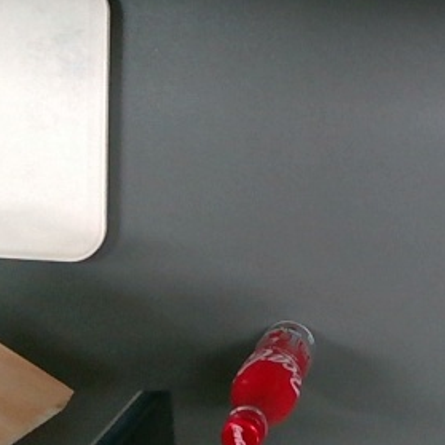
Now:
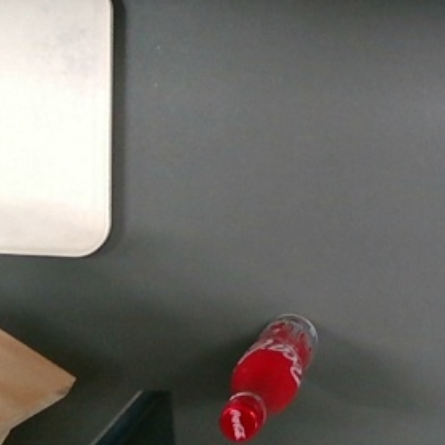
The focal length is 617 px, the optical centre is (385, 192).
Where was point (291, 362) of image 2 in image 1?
[290, 373]
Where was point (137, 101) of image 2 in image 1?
[135, 104]
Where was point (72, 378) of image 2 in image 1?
[70, 391]
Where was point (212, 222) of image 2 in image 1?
[210, 228]
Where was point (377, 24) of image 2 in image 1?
[379, 31]
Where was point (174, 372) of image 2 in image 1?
[170, 378]
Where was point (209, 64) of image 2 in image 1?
[208, 68]
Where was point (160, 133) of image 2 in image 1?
[157, 137]
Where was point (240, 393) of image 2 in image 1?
[240, 406]
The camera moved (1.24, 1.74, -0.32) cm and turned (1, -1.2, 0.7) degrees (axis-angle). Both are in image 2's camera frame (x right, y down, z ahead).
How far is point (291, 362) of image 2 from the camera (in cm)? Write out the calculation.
Match in image 1: (290, 373)
Lens distortion: small
With the camera's turn undone = (290, 373) rotated by (-1, 1.2, -0.7) degrees = (305, 385)
Disparity in y = 385 - 362 = 23 px
Pixels from centre = 385 - 192 = 193 px
Depth = (focal length · move down - pixels from centre · move ahead) / disparity = (617 · 1.74 - 193 · (-0.32)) / 23 = (1073.58 - (-61.76)) / 23 = 1135.34 / 23 = 49.4 cm
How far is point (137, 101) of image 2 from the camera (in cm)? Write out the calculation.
Match in image 1: (135, 104)
Lens distortion: small
With the camera's turn undone = (135, 104) rotated by (-1, 1.2, -0.7) degrees = (149, 119)
Disparity in y = 119 - 101 = 18 px
Pixels from centre = 119 - 192 = -73 px
Depth = (focal length · move down - pixels from centre · move ahead) / disparity = (617 · 1.74 - (-73) · (-0.32)) / 18 = (1073.58 - 23.36) / 18 = 1050.22 / 18 = 58.3 cm
